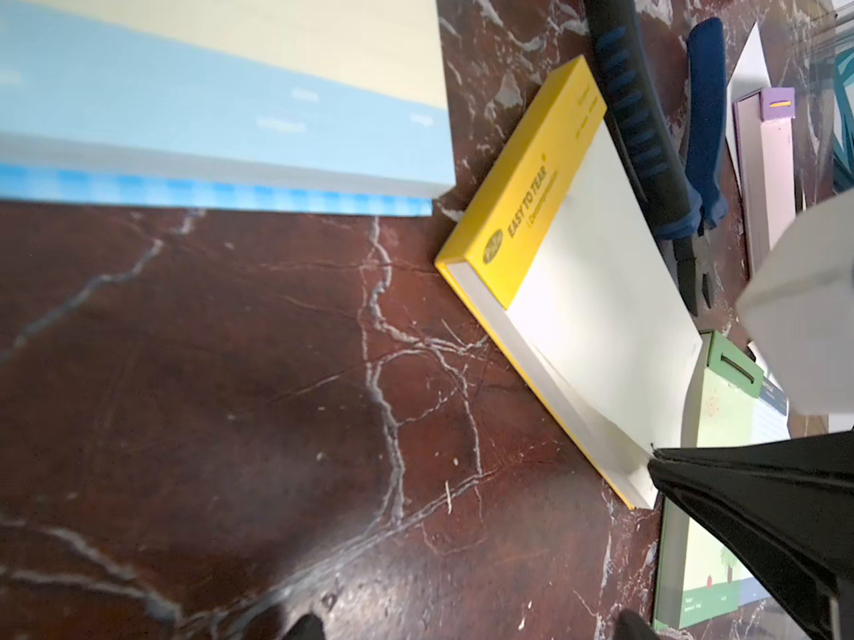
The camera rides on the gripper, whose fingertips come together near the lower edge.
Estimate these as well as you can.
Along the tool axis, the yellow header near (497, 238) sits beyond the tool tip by 7 cm.
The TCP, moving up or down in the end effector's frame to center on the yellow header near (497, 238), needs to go 6 cm up.
